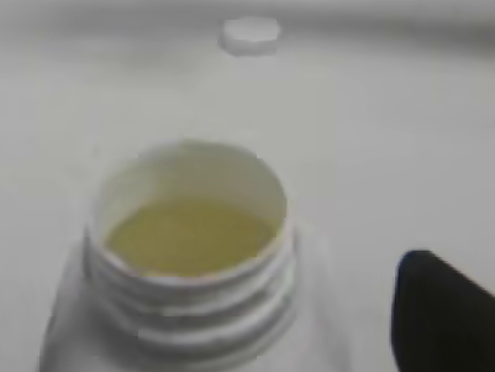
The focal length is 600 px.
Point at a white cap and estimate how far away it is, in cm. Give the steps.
Position in the image: (247, 36)
Edge pixels: (221, 35), (279, 35)
Apparent span = 279 - 221 = 58 px
True span: about 3.8 cm
Depth = focal length * true span / apparent span = 600 * 3.8 / 58 = 39.3 cm
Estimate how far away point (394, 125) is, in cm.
32.6
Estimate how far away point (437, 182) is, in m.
0.290
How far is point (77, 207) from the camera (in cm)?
27.7
